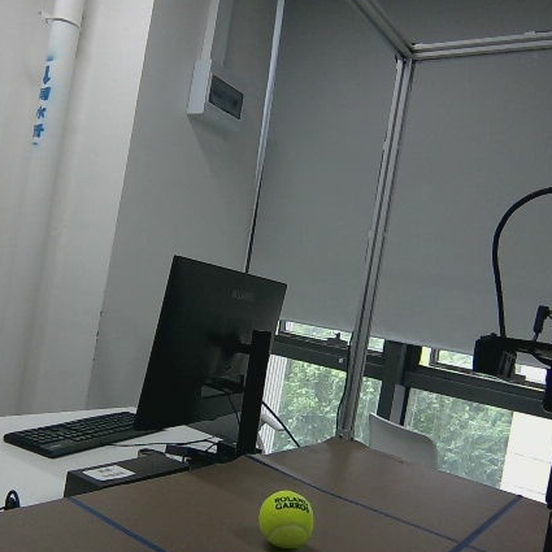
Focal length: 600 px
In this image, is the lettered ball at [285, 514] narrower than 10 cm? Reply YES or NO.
YES.
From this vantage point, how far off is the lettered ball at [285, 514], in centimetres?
72.5 cm.
